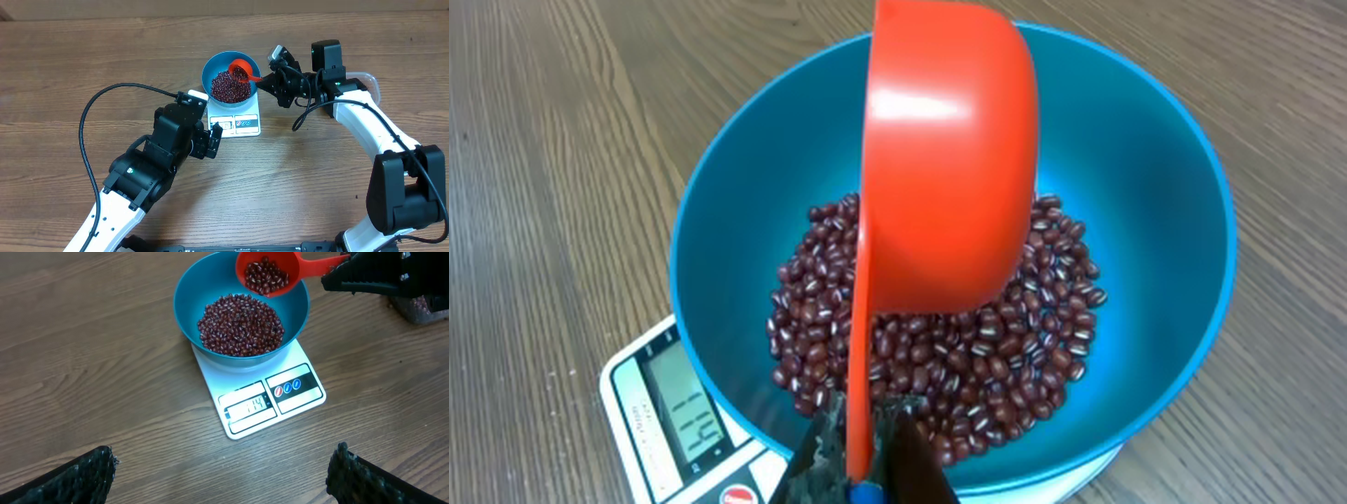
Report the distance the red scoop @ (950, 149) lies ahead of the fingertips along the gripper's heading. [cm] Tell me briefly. Around 2.1 cm to go.
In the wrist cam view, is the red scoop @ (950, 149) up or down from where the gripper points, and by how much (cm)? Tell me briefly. Roughly 4.1 cm up.
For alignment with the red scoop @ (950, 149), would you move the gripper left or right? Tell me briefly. From what I can see, right.
